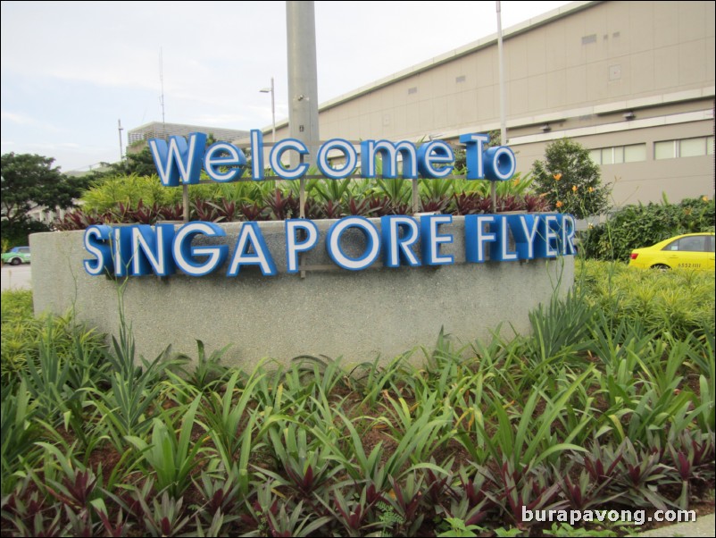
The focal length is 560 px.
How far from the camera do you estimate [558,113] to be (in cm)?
3366

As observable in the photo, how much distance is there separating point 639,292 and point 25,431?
19.0 feet

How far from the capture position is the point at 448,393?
13.4 feet

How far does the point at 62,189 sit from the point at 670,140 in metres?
31.0

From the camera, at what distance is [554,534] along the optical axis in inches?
113

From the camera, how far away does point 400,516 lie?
2926mm

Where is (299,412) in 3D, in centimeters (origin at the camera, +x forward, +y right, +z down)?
(376, -39, 96)

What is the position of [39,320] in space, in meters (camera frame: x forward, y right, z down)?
(5.68, -3.21, 0.52)

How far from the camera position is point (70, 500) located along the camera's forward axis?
3002 mm

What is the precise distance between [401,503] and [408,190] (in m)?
3.78

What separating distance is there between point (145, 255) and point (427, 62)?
37099 mm

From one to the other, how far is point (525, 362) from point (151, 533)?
3331mm

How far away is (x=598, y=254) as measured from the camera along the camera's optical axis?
1348 centimetres

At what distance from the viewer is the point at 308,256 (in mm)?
5012

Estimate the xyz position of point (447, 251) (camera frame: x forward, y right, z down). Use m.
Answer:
(5.43, 0.87, -0.17)

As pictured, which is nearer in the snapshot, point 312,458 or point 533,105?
point 312,458

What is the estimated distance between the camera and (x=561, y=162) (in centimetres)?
2205

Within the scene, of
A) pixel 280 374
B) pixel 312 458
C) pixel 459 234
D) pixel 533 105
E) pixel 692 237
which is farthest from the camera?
pixel 533 105

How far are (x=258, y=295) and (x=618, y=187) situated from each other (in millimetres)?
30766

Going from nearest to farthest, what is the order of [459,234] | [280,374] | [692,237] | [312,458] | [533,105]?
[312,458] → [280,374] → [459,234] → [692,237] → [533,105]

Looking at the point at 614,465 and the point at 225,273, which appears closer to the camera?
the point at 614,465

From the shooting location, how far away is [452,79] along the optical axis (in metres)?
38.1

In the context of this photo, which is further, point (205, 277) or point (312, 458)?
point (205, 277)
